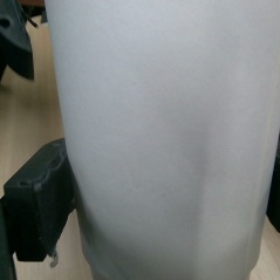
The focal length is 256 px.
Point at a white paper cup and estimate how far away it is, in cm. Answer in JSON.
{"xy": [165, 134], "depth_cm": 5.7}
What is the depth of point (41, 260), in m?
0.070
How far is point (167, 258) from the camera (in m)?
0.069
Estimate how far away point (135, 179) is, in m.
0.063
